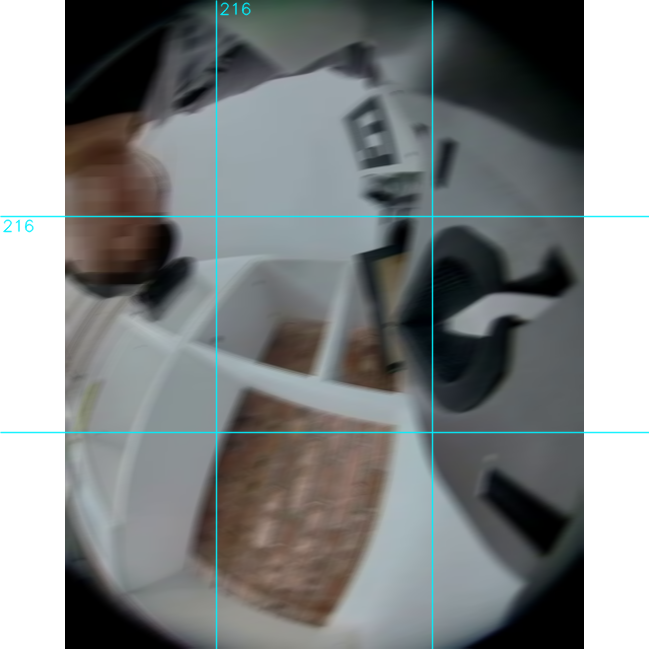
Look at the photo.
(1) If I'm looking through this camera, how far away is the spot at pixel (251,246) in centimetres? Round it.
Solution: 73 cm
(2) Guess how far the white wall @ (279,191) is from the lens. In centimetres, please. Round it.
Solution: 49 cm
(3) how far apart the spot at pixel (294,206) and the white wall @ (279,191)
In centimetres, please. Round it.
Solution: 9 cm
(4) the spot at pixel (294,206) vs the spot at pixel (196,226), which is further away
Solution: the spot at pixel (196,226)
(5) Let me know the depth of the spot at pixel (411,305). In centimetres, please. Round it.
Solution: 8 cm
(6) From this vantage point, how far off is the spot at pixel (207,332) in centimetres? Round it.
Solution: 32 cm
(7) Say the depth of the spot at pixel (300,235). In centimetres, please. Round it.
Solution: 63 cm
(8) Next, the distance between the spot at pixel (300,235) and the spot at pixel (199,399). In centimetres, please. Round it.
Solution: 71 cm
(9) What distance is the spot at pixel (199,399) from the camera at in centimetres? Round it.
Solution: 32 cm
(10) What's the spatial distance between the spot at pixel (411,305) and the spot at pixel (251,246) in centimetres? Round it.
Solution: 89 cm
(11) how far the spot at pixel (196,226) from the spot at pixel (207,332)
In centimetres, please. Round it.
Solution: 85 cm
